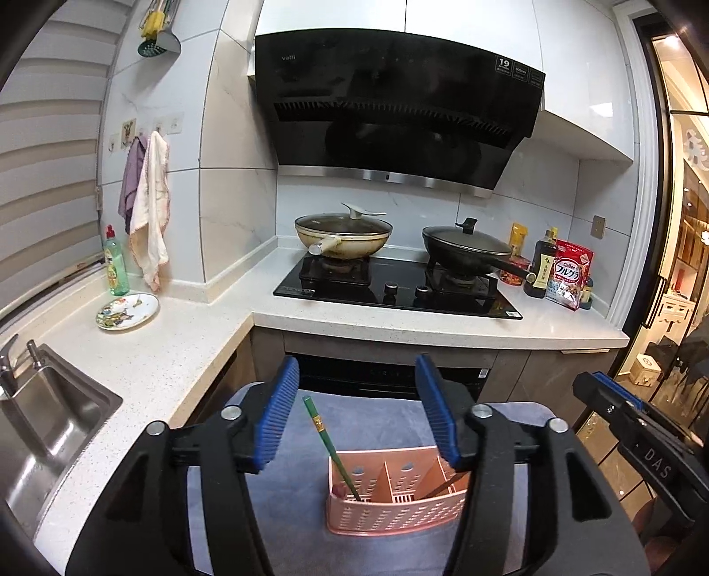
Is the spot at pixel (372, 441) less than 20 cm out from the lens? Return a boolean. False
Could you estimate how far the spot at pixel (354, 188) is from the camera? Use cm. 109.4 cm.
From where this photo was taken, how far away is the spot at pixel (278, 181)? Use cm. 109.4 cm.
